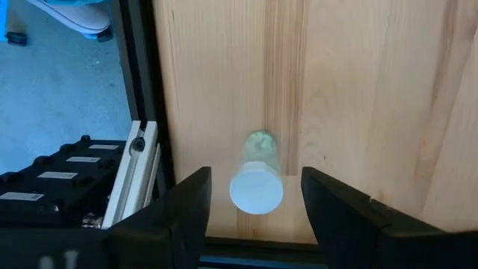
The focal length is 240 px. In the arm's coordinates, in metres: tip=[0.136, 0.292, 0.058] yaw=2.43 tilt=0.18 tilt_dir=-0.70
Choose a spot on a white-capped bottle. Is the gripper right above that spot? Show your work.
White-capped bottle: at (257, 183)
Where the gripper would land: (263, 172)
Offset right in the image ~ -0.003 m
Offset up in the image ~ -0.005 m
Image right, in the arm's axes = (cos(yaw), sin(yaw)) = (cos(2.43), sin(2.43)) = (-0.757, 0.653)
Image up, in the arm's axes = (-sin(yaw), cos(yaw)) = (-0.653, -0.757)
Move = offset right * image right + offset up * image up = -0.003 * (-0.757, 0.653) + (-0.005) * (-0.653, -0.757) = (0.006, 0.002) m
Target = tip + move = (0.136, 0.292) + (0.006, 0.002) = (0.142, 0.294) m
Length of the move = sqrt(0.006**2 + 0.002**2) = 0.006 m
Lined up (within 0.02 m)? 0.006 < 0.02, so yes
